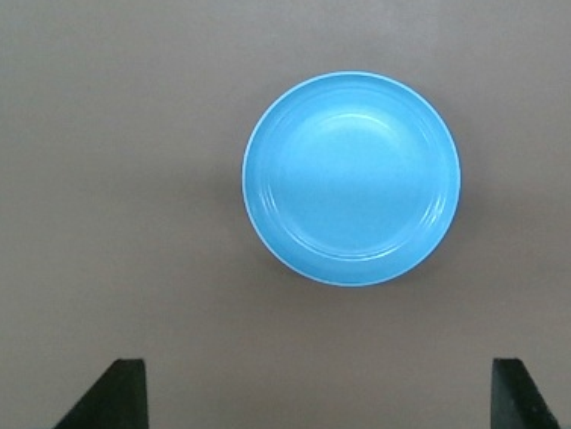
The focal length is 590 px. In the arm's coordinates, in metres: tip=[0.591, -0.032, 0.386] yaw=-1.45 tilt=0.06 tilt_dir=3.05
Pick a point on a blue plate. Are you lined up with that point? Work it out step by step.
Blue plate: at (350, 169)
Going straight down, the gripper lands at: (352, 154)
Offset right in the picture ≈ -0.002 m
Offset up in the picture ≈ -0.015 m
Picture right, in the arm's axes = (cos(yaw), sin(yaw)) = (cos(-1.45), sin(-1.45)) = (0.121, -0.993)
Picture up, in the arm's axes = (-sin(yaw), cos(yaw)) = (0.993, 0.121)
Move = offset right · picture right + offset up · picture up = -0.002 · (0.121, -0.993) + (-0.015) · (0.993, 0.121) = (-0.015, 0.000) m
Target = tip + move = (0.591, -0.032) + (-0.015, 0.000) = (0.576, -0.032) m
Distance to move = √((-0.015)² + 0.000²) = 0.015 m
Lined up (within 0.02 m)? 0.015 < 0.02, so yes
